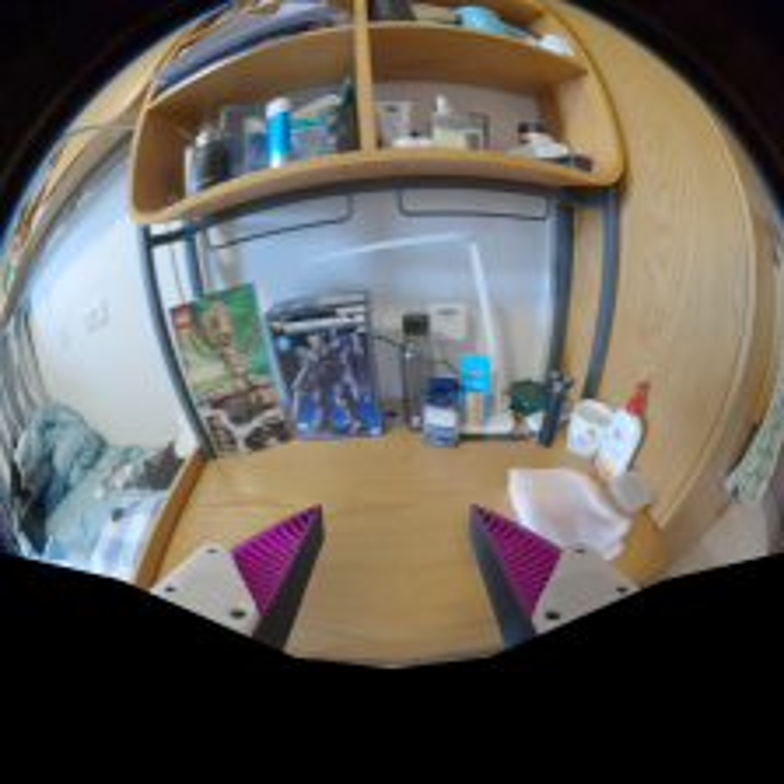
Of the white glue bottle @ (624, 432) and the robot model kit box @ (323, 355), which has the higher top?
The robot model kit box
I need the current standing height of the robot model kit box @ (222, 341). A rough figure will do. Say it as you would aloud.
Thirty-five centimetres
